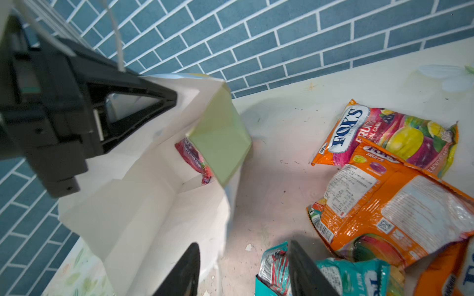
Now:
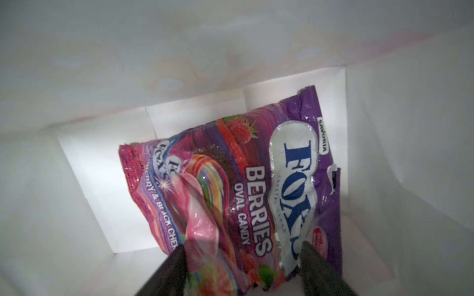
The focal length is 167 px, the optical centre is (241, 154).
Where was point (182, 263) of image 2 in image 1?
on the gripper
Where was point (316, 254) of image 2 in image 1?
on the gripper
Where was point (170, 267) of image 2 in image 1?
on the gripper
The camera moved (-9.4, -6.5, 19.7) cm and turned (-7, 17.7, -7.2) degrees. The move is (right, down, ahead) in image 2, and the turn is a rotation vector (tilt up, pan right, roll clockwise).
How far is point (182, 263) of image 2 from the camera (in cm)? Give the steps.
Same point in image 1: it moves with the camera, so can't triangulate
Estimated depth ≈ 8.4 cm
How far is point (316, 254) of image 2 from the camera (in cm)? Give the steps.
Same point in image 1: it moves with the camera, so can't triangulate
Estimated depth ≈ 7.9 cm
